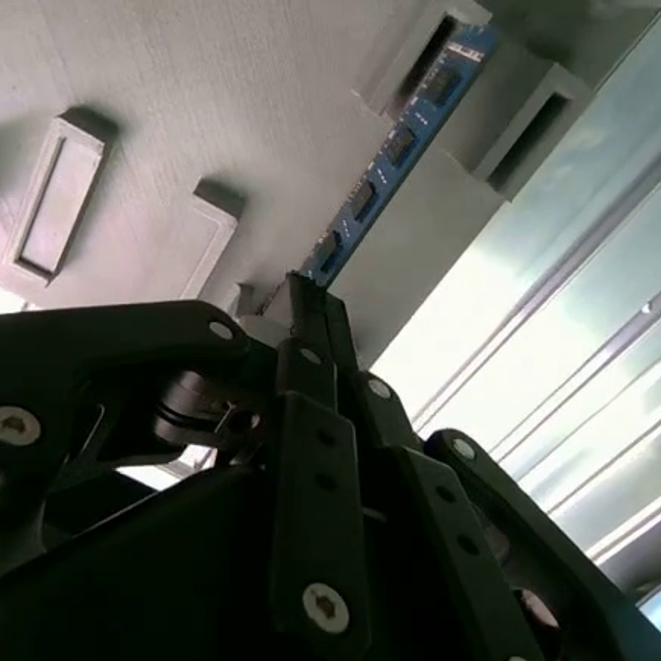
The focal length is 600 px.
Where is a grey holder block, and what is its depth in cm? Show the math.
Location: (75, 151)
Edge pixels: (26, 272), (89, 114)
Span in the image = sqrt((89 - 26)^2 + (272 - 114)^2) = 170 px
Physical span ≈ 5.8 cm
Distance = focal length * physical span / span in the image = 600 * 5.8 / 170 = 20.5 cm
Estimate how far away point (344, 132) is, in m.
0.189
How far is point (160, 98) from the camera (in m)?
0.186
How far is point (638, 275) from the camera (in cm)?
21.2
